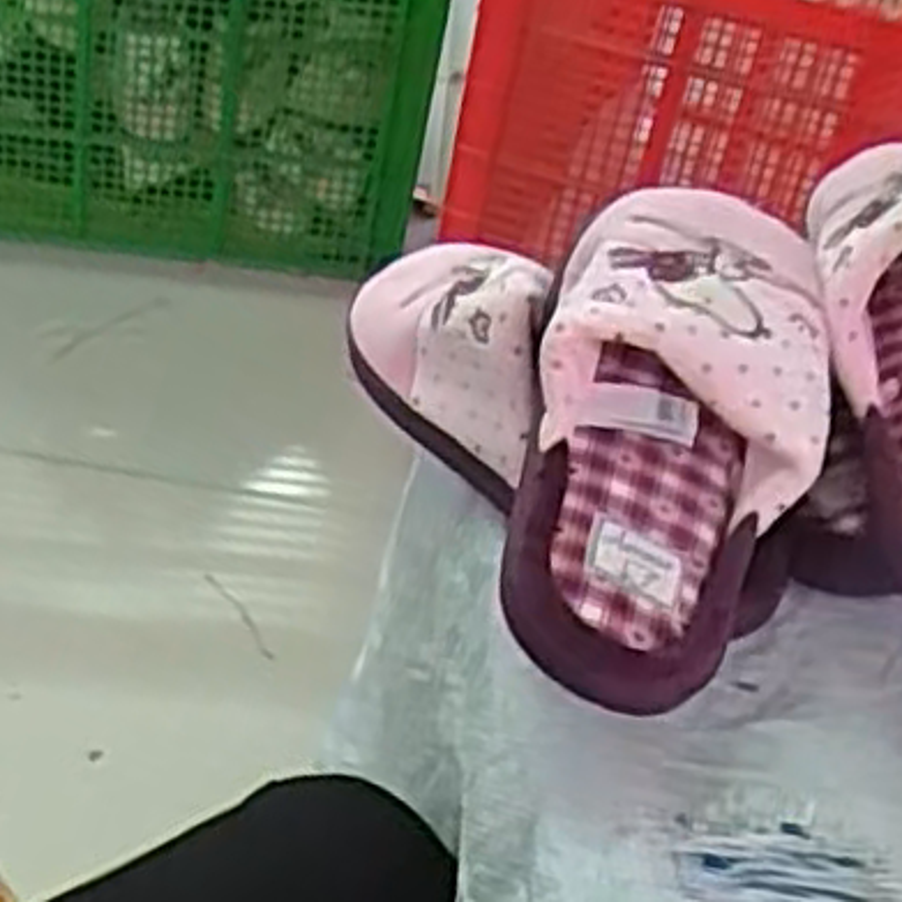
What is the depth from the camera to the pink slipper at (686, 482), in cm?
50.9
